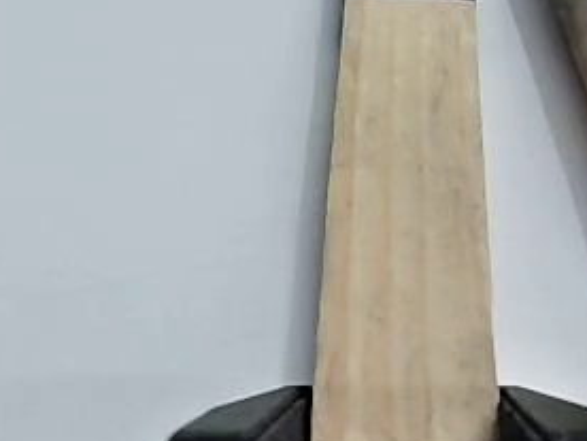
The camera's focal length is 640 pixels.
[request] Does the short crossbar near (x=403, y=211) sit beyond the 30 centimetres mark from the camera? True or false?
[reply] false
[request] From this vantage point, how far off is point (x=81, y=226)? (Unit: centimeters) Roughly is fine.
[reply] 13 centimetres
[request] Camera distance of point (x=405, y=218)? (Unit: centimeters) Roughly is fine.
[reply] 11 centimetres
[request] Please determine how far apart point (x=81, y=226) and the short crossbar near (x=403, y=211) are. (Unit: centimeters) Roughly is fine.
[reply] 6 centimetres
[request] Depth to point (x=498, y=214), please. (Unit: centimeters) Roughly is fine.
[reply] 13 centimetres
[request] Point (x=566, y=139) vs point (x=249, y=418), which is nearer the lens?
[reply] point (x=249, y=418)
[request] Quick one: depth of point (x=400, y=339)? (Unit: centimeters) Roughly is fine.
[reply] 10 centimetres
